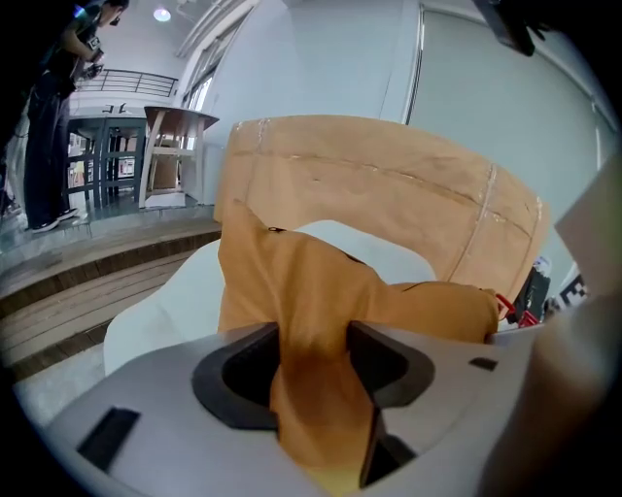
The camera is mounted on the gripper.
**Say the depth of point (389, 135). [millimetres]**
Roughly 489 mm

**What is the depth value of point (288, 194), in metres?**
Roughly 0.786 m

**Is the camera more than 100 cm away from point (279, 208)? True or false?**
False

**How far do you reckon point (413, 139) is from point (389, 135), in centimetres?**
Roughly 10.3 cm

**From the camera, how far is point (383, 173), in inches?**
Roughly 21.5 in

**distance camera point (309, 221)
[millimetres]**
Roughly 759 mm

